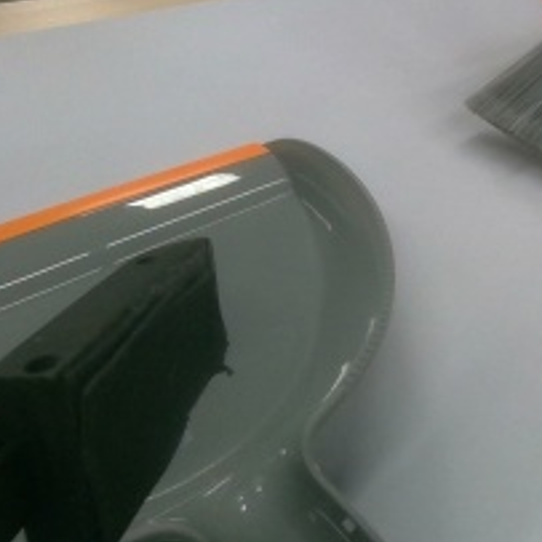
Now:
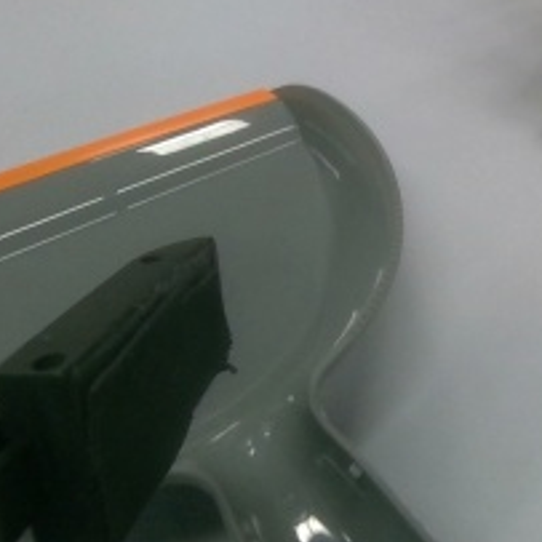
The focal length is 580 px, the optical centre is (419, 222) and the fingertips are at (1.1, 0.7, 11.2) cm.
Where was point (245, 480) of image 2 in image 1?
[236, 537]
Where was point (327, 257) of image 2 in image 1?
[318, 308]
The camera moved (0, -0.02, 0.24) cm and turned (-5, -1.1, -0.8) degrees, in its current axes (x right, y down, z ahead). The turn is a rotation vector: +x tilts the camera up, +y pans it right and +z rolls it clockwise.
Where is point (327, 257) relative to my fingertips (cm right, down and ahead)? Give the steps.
In image 1: (318, 308)
Lens distortion: small
Corrected for the turn = (318, 308) rotated by (5, 1.1, 0.8) degrees = (329, 255)
Parallax in x = 329 − 327 = 2 px, too small to triangulate
Depth ≈ 19.5 cm
Right of the camera = (x − centre x) × depth / focal length = (327 − 419) × 19.5 / 580 = -3.1 cm
Down from the camera = (y − centre y) × depth / focal length = (257 − 222) × 19.5 / 580 = 1.2 cm
From the fingertips = (right, down, depth) − fingertips = (-3.1, 1.2, 19.5) − (1.1, 0.7, 11.2) = (-4.2, 0.5, 8.3) cm
Between the fingers? no
